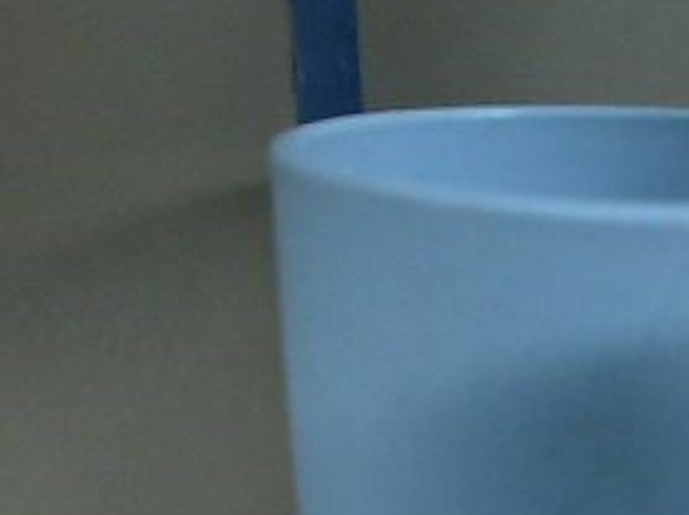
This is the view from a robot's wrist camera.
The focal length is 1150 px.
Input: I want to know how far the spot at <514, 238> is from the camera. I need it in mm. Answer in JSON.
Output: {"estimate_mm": 108}
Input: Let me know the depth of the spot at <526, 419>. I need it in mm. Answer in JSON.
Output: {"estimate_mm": 108}
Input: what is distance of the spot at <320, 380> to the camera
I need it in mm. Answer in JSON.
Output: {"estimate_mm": 126}
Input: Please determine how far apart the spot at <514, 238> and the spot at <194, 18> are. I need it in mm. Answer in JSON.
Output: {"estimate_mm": 89}
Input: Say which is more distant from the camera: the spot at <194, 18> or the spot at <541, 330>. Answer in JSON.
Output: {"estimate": "spot at <194, 18>"}
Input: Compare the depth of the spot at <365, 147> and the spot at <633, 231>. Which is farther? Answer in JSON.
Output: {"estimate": "spot at <365, 147>"}
